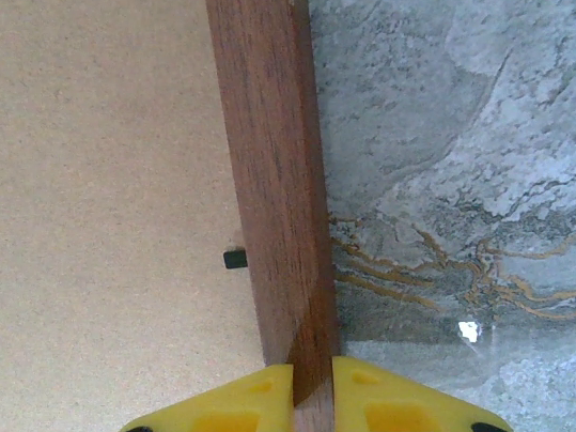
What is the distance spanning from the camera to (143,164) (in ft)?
0.324

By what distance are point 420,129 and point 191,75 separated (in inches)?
1.94

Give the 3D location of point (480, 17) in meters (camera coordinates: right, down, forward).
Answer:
(0.035, -0.036, 0.075)

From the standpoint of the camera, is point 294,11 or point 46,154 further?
point 46,154

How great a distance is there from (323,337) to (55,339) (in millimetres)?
81

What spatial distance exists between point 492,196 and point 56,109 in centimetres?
9.9

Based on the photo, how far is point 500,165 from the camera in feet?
0.271

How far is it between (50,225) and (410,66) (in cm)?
9.5

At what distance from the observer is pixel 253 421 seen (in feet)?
0.224

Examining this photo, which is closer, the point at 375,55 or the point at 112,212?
the point at 375,55

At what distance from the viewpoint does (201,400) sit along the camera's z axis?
7.3 centimetres

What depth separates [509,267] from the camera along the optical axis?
89mm

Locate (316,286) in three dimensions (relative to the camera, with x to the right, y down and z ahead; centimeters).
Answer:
(0.6, 1.4, 8.5)

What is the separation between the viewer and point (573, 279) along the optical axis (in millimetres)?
87

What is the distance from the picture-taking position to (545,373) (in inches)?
3.74

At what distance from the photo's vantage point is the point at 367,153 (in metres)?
0.088

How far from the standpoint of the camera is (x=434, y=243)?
0.298 feet

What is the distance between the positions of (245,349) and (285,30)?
7.6cm

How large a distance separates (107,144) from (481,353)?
0.332ft

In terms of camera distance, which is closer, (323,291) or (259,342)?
(323,291)

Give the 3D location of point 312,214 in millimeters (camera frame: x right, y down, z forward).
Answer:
(5, 0, 81)
